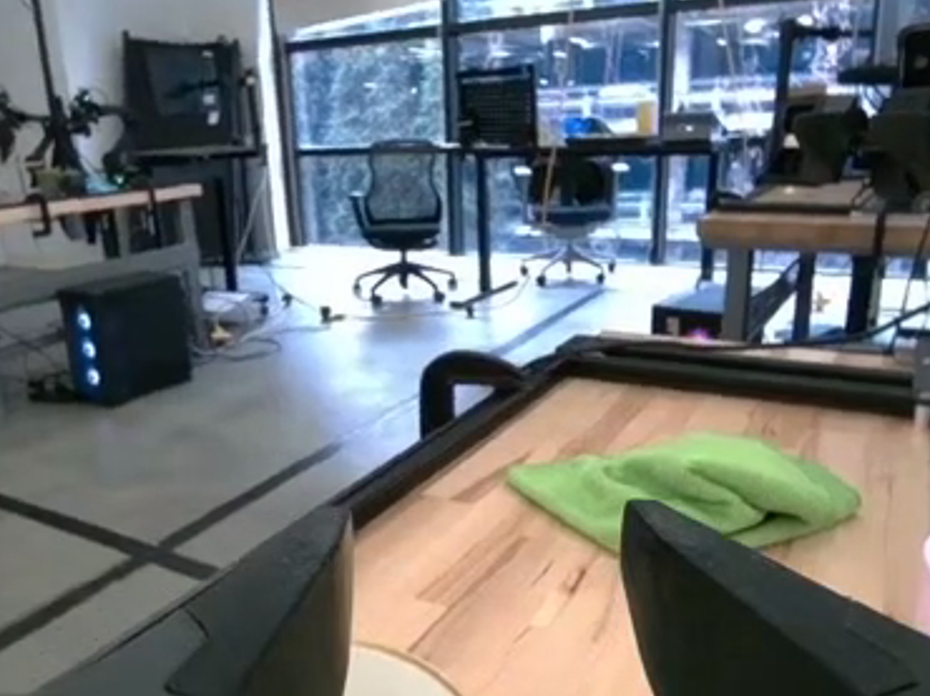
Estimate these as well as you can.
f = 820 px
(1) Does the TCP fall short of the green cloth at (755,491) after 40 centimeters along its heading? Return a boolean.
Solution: False
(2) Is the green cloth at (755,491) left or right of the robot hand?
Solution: Right.
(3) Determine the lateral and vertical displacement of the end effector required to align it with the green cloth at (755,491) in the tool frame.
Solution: Right: 19.0 centimeters, down: 15.6 centimeters.
